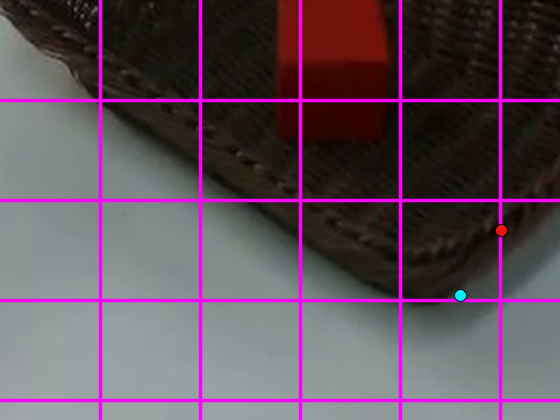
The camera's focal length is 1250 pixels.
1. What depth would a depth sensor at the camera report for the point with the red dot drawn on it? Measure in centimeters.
50.0
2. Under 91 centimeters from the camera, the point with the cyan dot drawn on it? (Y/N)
Y
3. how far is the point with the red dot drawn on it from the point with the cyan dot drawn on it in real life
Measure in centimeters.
5.9
